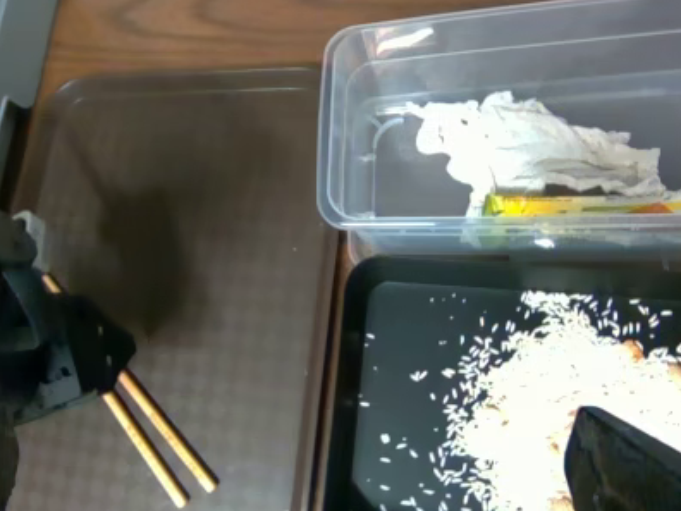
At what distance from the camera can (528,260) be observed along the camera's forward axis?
38.7 centimetres

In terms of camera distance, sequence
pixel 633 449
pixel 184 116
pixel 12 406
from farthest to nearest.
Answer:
pixel 184 116 > pixel 12 406 > pixel 633 449

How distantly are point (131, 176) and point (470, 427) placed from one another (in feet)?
1.096

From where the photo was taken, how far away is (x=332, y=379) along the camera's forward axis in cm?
39.1

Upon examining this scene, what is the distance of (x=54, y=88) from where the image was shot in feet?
1.677

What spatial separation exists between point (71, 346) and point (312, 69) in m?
0.285

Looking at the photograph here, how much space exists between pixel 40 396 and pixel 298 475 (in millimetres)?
176

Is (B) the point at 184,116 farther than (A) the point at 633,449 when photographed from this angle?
Yes

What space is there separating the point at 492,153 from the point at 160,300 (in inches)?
10.69

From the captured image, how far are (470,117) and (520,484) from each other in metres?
0.243

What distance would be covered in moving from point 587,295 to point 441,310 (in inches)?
3.66

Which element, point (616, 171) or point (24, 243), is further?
point (616, 171)

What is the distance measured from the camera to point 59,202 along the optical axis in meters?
0.475

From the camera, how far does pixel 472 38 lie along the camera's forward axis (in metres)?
0.379

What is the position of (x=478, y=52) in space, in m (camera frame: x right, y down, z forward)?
(0.093, -0.138, 0.387)

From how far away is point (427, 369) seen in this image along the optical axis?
0.387 m

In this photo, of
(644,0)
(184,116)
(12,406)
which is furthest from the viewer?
(184,116)

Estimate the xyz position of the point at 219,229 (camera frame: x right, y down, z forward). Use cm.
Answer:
(-9.8, -2.1, 44.0)

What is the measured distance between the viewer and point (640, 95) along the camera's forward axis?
40.6 cm

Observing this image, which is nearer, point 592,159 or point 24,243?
point 24,243

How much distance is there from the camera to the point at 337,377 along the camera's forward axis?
388mm

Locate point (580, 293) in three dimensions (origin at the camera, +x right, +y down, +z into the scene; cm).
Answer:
(15.5, 2.5, 38.1)

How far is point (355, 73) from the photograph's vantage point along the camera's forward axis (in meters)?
0.373
